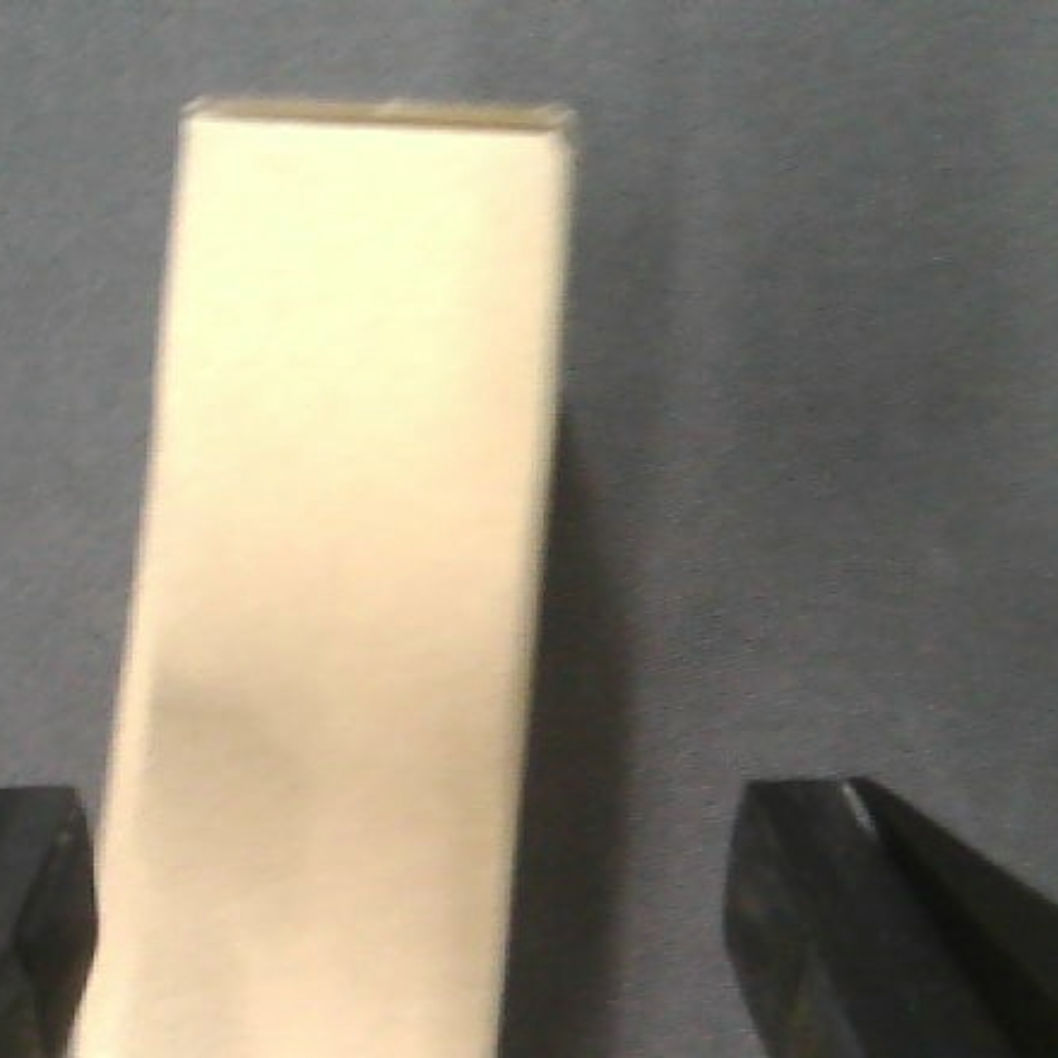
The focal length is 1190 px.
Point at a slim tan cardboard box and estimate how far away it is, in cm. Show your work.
Position in the image: (316, 758)
Opposite edges: (133, 615), (531, 652)
Apparent size = √((531 − 133)² + (652 − 615)²) = 400 px
Actual size ≈ 5.4 cm
Distance = focal length × actual size / apparent size = 1190 × 5.4 / 400 = 16.1 cm
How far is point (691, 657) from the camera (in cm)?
29.7
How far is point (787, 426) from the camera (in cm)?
30.0
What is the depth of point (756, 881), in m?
0.104
